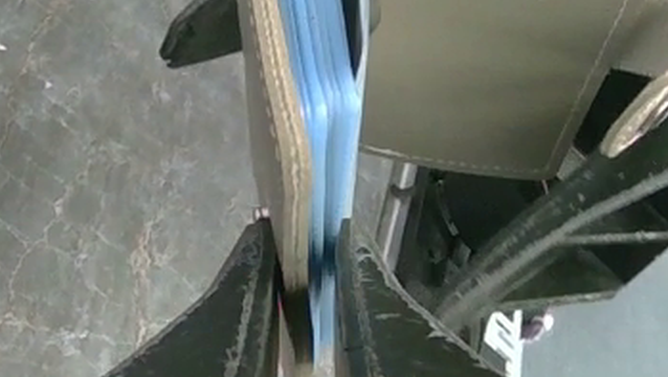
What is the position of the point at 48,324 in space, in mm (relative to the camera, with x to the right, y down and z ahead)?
(-105, 50, 305)

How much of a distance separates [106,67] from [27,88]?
4.4cm

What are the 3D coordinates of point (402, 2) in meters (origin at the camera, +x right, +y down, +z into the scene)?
(0.015, -0.040, 0.174)

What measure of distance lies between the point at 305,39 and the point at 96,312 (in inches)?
9.20

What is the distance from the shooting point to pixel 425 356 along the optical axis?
0.088 meters

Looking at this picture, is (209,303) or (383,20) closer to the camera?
(209,303)

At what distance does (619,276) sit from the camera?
0.718ft

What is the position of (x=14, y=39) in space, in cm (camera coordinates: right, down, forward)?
(-13.4, -6.3, 33.9)

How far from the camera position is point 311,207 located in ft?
0.392

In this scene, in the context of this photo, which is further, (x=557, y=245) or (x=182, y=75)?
(x=182, y=75)

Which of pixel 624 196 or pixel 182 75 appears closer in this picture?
pixel 624 196

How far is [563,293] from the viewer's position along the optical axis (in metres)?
0.207

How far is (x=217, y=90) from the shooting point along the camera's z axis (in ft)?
1.380

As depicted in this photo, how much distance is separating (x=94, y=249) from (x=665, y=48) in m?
0.234

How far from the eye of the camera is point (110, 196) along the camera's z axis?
1.135 feet

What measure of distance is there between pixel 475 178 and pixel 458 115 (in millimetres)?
302

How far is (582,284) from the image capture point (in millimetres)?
211

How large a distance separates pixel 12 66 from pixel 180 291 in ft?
0.385

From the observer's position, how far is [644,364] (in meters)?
0.665

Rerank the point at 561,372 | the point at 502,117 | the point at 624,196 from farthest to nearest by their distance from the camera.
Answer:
1. the point at 561,372
2. the point at 502,117
3. the point at 624,196

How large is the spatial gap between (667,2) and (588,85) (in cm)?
2.6

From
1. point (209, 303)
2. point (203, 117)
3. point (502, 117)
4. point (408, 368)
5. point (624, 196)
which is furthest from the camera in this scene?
point (203, 117)

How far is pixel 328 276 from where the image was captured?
0.115 meters
